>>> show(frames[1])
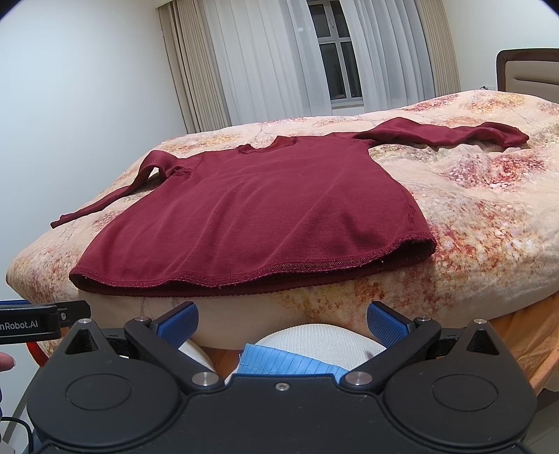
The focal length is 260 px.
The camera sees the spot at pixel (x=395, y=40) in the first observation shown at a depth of 202.2 centimeters.
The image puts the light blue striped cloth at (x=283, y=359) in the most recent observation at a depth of 15.5 centimeters.
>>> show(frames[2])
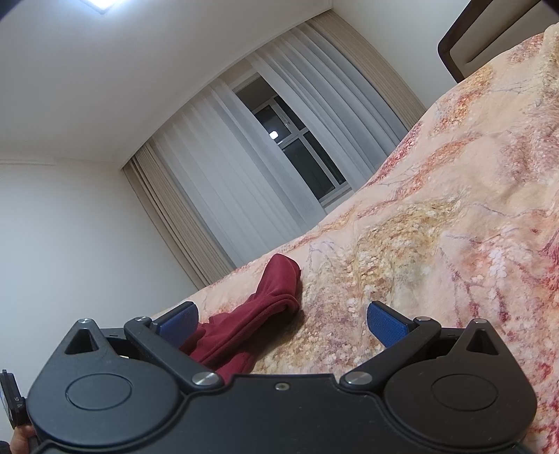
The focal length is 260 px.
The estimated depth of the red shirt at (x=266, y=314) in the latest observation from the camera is 21.5 centimeters.
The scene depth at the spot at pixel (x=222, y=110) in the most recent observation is 259.1 centimeters.
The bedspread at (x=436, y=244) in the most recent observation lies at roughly 17.5 centimeters from the camera.
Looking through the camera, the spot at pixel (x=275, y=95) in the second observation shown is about 310.1 centimeters away.
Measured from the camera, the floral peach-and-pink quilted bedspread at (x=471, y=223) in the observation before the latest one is 19.2 centimeters away.
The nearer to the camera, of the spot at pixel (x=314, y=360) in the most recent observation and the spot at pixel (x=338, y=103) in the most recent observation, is the spot at pixel (x=314, y=360) in the most recent observation.
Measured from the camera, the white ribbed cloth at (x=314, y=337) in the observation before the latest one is 18.6 centimeters away.
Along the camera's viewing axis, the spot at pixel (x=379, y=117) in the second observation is 238.6 centimeters out.
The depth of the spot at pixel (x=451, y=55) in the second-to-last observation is 191.4 centimeters.
